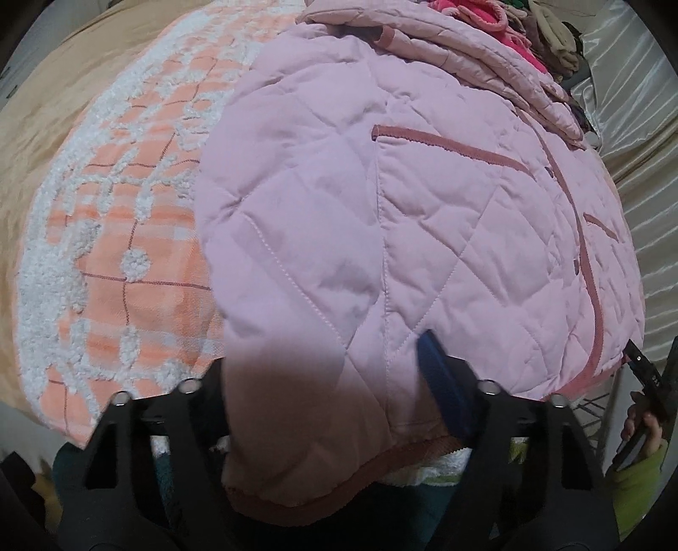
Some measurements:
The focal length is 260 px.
What's the straight distance from pixel <157, 359> over to the quilted jacket at <382, 221>?
(A) 13 cm
(B) 43 cm
(C) 23 cm
(D) 79 cm

A

What's the straight distance from pixel <164, 246> over to pixel <474, 347>?
(A) 10 cm
(B) 16 cm
(C) 4 cm
(D) 6 cm

B

What's the straight distance from pixel <364, 421> over to pixel <435, 352>?
(A) 3 cm
(B) 4 cm
(C) 9 cm
(D) 6 cm

B

What's the straight distance from pixel <125, 281> over to pixel <273, 79>?
(A) 15 cm
(B) 3 cm
(C) 7 cm

A

What depth would a depth sensor at the camera report for the quilted jacket at <382, 221>?
(A) 8 cm
(B) 12 cm

B

Please identify which of pixel <164, 246> and pixel <273, 79> is nearest the camera.
(A) pixel <164, 246>
(B) pixel <273, 79>

A

